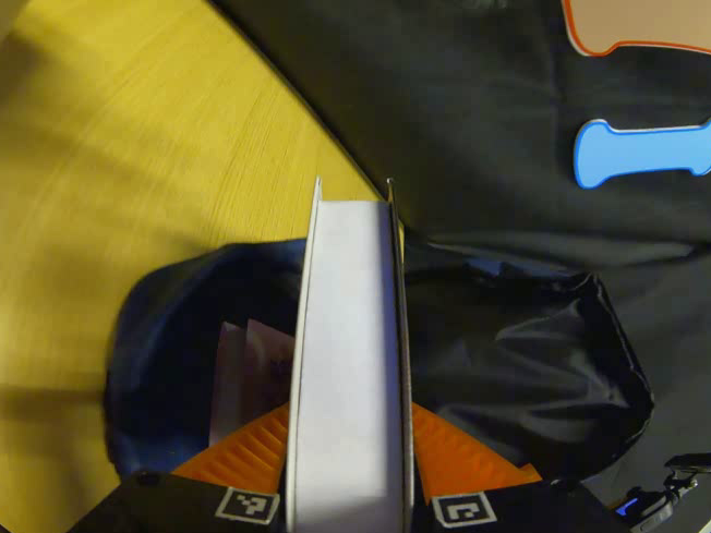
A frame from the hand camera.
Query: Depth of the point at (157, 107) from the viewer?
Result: 219 mm
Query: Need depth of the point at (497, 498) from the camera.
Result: 63 mm
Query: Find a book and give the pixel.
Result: (349, 373)
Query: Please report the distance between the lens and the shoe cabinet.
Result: no shoe cabinet in this image
